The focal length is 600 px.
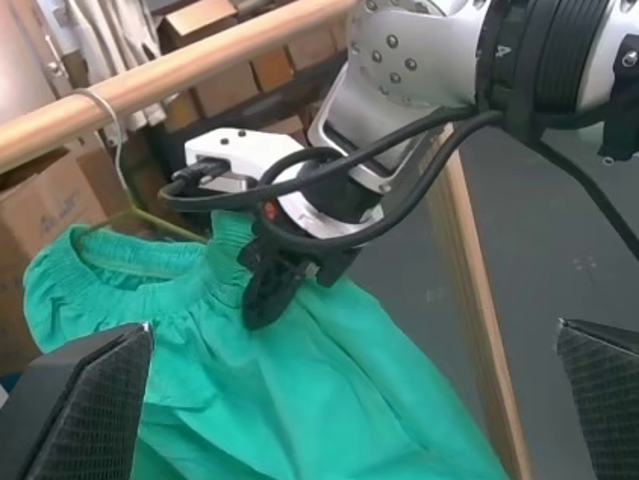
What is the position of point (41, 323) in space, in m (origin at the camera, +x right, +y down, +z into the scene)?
(-0.180, 0.054, 0.380)

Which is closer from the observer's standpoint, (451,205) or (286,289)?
(286,289)

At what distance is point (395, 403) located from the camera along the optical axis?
1.245ft

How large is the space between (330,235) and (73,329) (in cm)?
19.1

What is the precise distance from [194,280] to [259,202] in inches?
3.90

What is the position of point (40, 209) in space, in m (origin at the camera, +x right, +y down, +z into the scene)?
(-0.458, -0.050, 0.977)

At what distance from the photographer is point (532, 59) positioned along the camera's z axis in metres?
0.237

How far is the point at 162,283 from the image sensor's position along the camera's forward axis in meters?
0.388

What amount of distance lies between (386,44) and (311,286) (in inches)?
6.28

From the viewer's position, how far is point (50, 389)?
7.1 centimetres

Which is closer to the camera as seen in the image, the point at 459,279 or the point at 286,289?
the point at 286,289

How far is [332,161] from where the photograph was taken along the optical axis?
1.002ft

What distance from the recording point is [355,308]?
386mm

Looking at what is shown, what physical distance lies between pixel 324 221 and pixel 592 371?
0.230m

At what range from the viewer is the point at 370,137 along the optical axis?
30.6 centimetres

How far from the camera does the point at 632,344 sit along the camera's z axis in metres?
0.081

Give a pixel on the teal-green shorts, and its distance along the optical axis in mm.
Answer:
(289, 436), 361 mm

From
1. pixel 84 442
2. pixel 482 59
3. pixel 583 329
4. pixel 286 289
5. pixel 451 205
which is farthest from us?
pixel 451 205

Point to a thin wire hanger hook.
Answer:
(120, 143)
